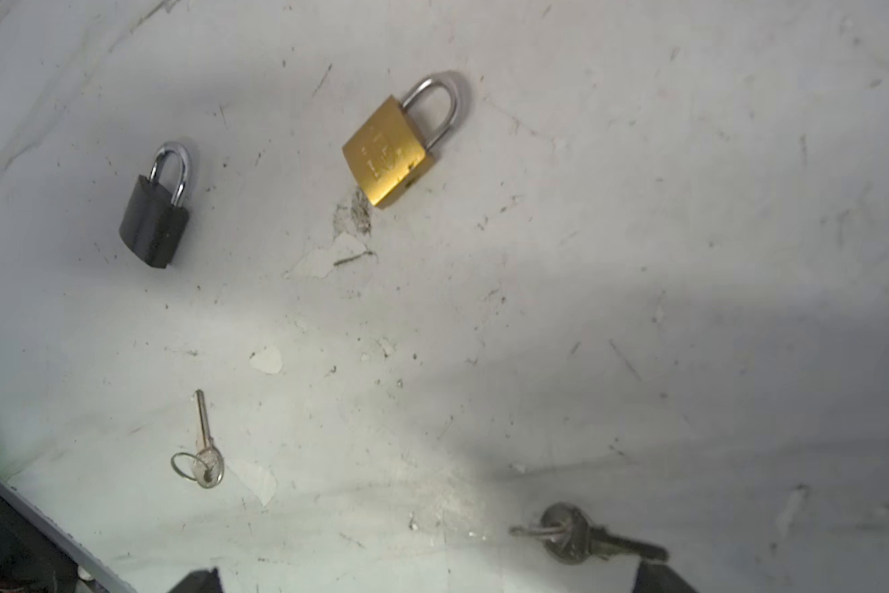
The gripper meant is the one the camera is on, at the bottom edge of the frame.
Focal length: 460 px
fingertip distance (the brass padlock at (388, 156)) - 4.6 inches.
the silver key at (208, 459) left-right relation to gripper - Left.
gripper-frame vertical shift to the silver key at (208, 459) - Down 2.0 inches.
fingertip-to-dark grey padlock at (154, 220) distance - 7.4 inches.
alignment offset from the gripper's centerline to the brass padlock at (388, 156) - Left 0.4 inches, up 2.7 inches.
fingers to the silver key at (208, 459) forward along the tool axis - 3.7 inches.
